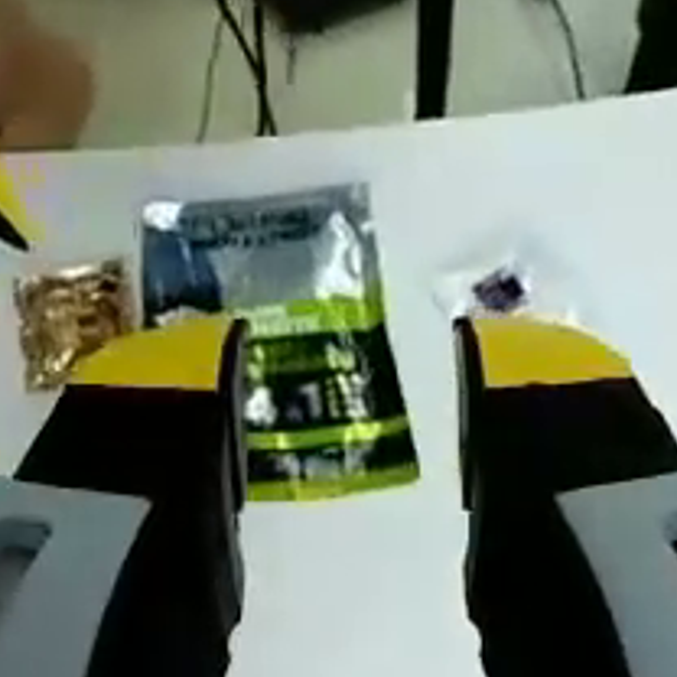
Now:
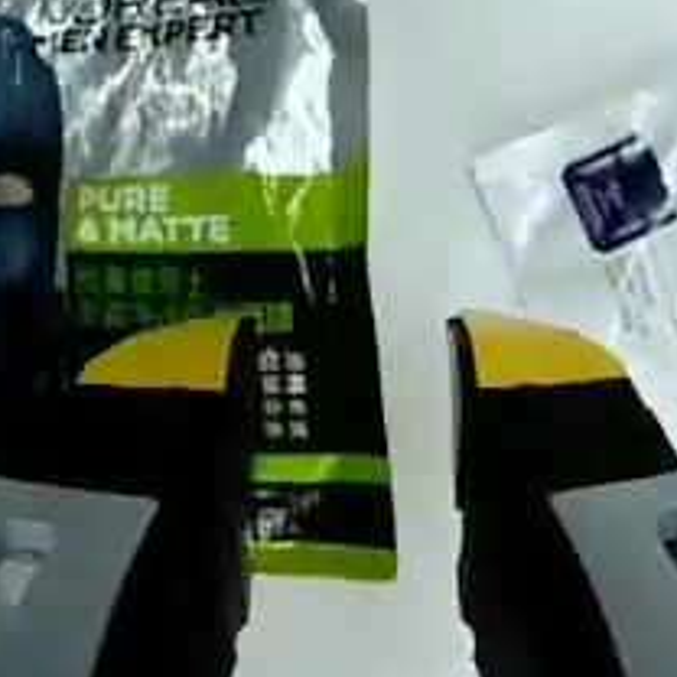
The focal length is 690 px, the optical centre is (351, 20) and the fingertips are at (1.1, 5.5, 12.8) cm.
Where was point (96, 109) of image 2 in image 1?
[232, 276]
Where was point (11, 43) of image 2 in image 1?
[175, 244]
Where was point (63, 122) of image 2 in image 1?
[219, 283]
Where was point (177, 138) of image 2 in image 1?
[279, 287]
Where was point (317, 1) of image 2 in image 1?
[349, 221]
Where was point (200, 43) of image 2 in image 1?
[282, 243]
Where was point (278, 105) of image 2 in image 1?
[329, 270]
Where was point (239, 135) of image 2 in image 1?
[311, 284]
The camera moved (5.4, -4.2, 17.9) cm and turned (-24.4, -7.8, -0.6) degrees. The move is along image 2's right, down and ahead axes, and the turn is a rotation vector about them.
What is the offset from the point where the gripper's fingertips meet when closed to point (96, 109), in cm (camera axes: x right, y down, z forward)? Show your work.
Match in image 1: (232, 276)
Lens distortion: large, but it mostly cancels out here
With the camera's turn undone = (232, 276) rotated by (24.4, 7.8, 0.6) degrees = (332, -31)
Shift in x = 332 - 96 = 236 px
Pixels from centre = 332 - 351 = -19 px
Depth = (focal length * move right - pixels from centre * move ahead) / shift = (690 * 5.4 - (-19) * 17.9) / 236 = (3726 - (-340.1)) / 236 = 4066.1 / 236 = 17.2 cm
Right of the camera: about -6.7 cm
Down from the camera: about 2.3 cm
From the fingertips = (right, down, depth) - fingertips = (-6.7, 2.3, 17.2) - (1.1, 5.5, 12.8) = (-7.8, -3.2, 4.4) cm
If I closed now, would that point be between the fingertips? no
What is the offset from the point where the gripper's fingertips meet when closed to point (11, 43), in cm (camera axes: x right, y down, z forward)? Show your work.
Match in image 1: (175, 244)
Lens distortion: large, but it mostly cancels out here
With the camera's turn undone = (175, 244) rotated by (24.4, 7.8, 0.6) degrees = (278, -61)
Shift in x = 278 - 11 = 267 px
Pixels from centre = 278 - 351 = -73 px
Depth = (focal length * move right - pixels from centre * move ahead) / shift = (690 * 5.4 - (-73) * 17.9) / 267 = (3726 - (-1306.7)) / 267 = 5032.7 / 267 = 18.8 cm
Right of the camera: about -10.1 cm
Down from the camera: about 0.7 cm
From the fingertips = (right, down, depth) - fingertips = (-10.1, 0.7, 18.8) - (1.1, 5.5, 12.8) = (-11.2, -4.8, 6.0) cm
If I closed now, would that point be between the fingertips? no
